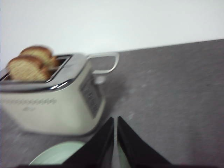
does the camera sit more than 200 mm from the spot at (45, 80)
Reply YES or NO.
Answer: YES.
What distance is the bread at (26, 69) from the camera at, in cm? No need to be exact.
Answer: 35 cm or so.
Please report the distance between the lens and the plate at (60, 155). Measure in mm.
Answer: About 379 mm.
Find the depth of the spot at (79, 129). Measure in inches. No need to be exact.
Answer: I'd estimate 15 in.
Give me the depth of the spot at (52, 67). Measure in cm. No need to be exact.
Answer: 39 cm, roughly.
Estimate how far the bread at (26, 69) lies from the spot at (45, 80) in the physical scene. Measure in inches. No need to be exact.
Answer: Close to 2 in.
